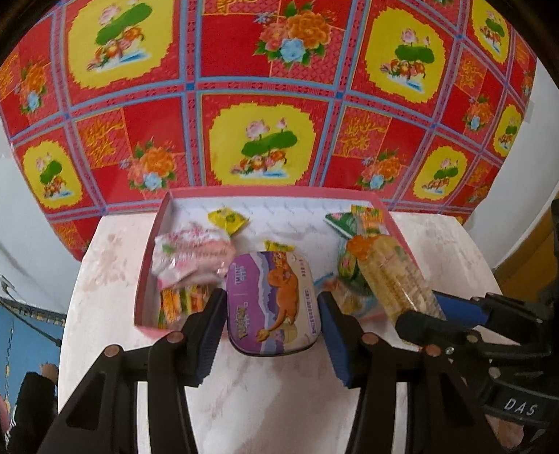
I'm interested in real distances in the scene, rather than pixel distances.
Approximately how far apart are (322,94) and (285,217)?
0.153m

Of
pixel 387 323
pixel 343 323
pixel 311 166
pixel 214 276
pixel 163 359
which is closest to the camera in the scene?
pixel 163 359

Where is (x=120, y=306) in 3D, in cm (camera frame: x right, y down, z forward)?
(-15.6, 7.7, 16.6)

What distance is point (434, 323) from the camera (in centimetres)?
9.0

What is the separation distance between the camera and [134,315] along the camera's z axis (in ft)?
0.448

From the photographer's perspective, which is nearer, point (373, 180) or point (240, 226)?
point (240, 226)

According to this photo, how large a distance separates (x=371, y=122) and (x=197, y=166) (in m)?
0.207

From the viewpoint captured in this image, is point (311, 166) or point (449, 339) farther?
point (311, 166)

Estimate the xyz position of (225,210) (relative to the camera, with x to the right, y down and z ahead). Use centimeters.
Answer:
(-6.1, -1.9, 24.9)

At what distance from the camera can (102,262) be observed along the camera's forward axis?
19.2 centimetres

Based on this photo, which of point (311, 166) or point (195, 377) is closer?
point (195, 377)

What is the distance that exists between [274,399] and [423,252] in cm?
27.5

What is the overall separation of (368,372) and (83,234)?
0.397 metres

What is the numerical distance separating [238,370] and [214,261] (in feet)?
0.304

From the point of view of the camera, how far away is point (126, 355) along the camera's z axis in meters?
0.060

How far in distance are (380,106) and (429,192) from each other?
19.7 centimetres

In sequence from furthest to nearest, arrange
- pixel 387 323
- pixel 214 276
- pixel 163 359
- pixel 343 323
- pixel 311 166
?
pixel 311 166, pixel 387 323, pixel 214 276, pixel 343 323, pixel 163 359

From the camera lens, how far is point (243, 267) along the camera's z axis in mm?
120

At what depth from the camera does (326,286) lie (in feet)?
0.659

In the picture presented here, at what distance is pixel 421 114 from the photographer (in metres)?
0.213

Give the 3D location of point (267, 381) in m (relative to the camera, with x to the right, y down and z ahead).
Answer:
(-0.009, 0.125, 0.149)

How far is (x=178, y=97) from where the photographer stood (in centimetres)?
17.0

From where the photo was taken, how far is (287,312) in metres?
0.106
